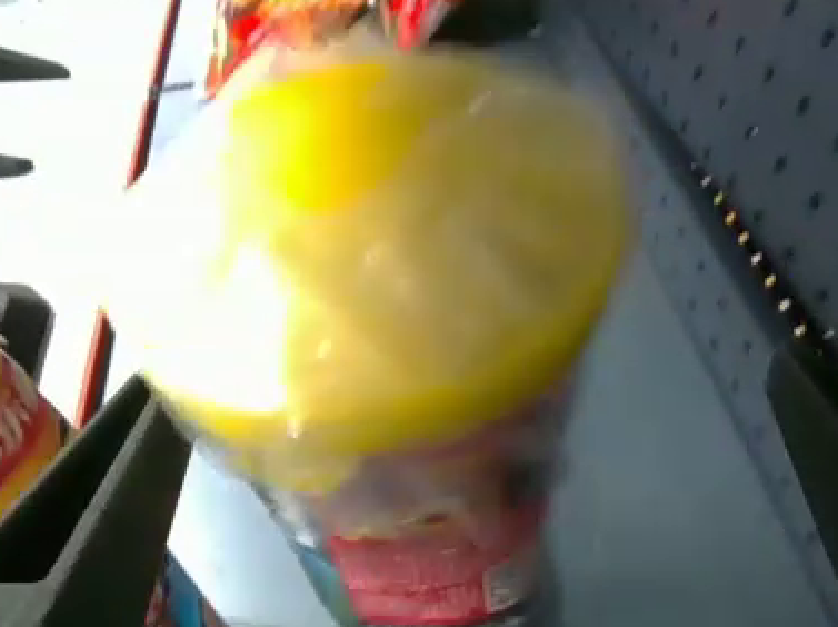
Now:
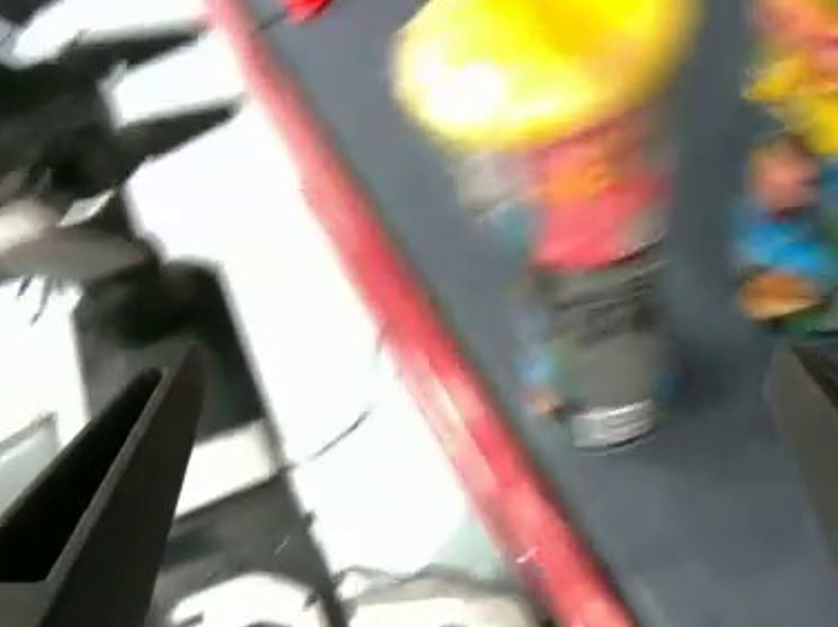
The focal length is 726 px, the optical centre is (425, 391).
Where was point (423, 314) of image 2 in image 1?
hidden
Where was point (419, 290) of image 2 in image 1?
hidden
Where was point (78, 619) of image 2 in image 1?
on the gripper
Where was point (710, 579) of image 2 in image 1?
out of view
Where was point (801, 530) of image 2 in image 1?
out of view
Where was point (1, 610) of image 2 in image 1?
on the gripper
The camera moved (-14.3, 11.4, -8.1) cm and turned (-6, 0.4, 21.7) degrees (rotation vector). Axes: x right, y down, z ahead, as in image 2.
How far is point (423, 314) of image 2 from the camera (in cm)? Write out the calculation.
Same point in image 1: hidden, so can't triangulate
Depth ~ 41.3 cm
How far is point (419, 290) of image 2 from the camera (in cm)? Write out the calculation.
Same point in image 1: hidden, so can't triangulate
Depth ~ 42.2 cm
